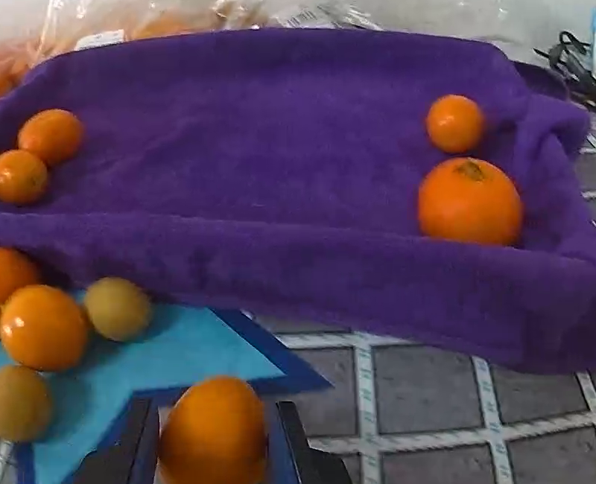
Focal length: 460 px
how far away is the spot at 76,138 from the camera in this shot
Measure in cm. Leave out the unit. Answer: 24.3
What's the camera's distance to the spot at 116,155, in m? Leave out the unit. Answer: 0.245
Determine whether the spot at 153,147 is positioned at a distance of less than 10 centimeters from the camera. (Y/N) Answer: N
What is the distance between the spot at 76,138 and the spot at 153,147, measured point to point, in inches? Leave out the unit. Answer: 1.9
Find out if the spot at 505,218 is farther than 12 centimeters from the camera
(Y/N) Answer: Y
